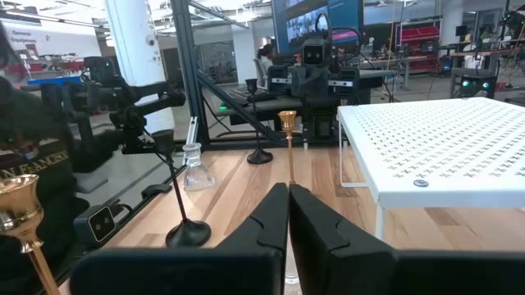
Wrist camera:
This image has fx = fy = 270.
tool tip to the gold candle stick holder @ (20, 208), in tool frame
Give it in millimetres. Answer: 165 mm left, then 40 mm down, then 50 mm forward
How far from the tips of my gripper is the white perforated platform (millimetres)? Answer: 227 mm
